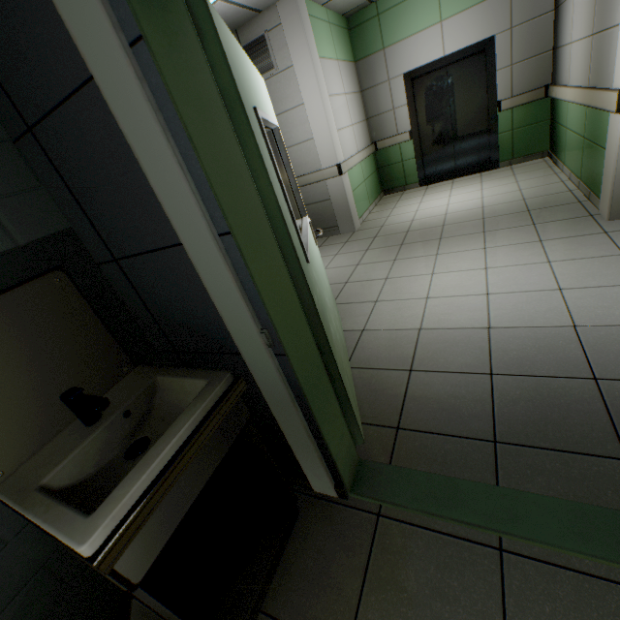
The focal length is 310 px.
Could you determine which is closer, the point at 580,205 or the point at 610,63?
the point at 610,63

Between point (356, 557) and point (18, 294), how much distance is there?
171cm

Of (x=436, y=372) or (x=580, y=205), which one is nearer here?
(x=436, y=372)

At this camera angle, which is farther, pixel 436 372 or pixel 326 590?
pixel 436 372

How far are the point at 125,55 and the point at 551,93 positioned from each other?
6.66m

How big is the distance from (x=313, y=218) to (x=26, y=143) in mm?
4884

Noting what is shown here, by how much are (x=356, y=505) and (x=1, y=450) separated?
4.79 ft

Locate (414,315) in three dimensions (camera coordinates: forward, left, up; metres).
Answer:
(2.79, -0.94, -0.05)

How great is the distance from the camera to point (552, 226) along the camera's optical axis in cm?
339

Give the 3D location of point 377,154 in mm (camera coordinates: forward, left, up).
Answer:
(6820, -1481, 3421)

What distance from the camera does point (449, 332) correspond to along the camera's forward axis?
2.44 metres

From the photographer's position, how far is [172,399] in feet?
4.04

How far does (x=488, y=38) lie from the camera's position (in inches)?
203

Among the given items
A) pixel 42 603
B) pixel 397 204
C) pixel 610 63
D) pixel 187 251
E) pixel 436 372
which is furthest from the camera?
pixel 397 204

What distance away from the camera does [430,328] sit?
8.38 ft

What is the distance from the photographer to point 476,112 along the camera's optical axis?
5.86 m

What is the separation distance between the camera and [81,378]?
125 centimetres

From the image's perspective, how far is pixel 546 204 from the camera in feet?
12.8

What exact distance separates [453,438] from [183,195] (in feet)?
5.72

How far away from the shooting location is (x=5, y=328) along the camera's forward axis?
41.7 inches

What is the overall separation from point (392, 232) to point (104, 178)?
14.3 ft

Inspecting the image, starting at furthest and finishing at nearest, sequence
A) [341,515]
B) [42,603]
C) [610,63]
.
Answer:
[610,63]
[341,515]
[42,603]

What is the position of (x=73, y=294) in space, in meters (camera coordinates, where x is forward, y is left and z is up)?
(1.24, 0.94, 0.06)
